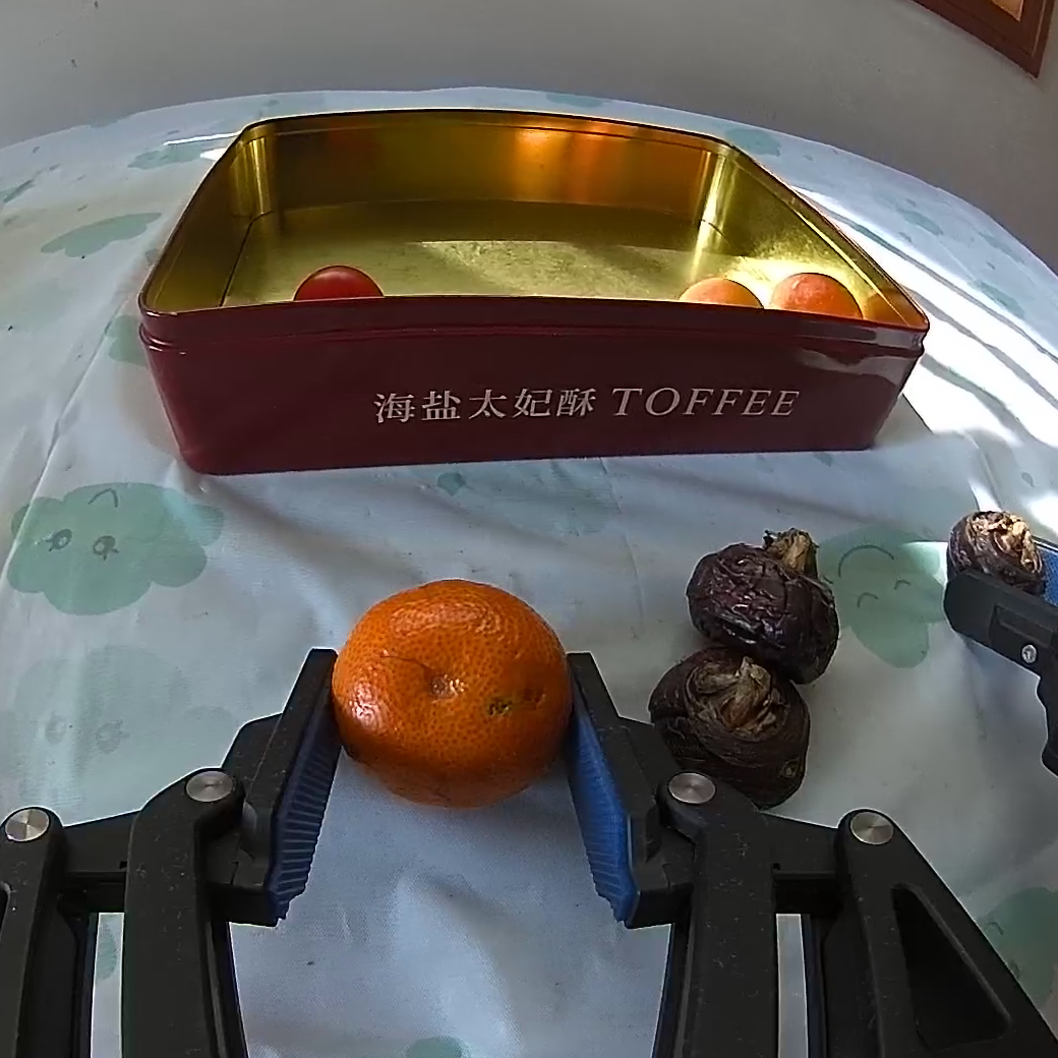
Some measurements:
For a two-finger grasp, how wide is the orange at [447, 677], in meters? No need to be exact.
0.04 meters.
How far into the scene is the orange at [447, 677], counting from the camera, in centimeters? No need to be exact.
10 centimeters.
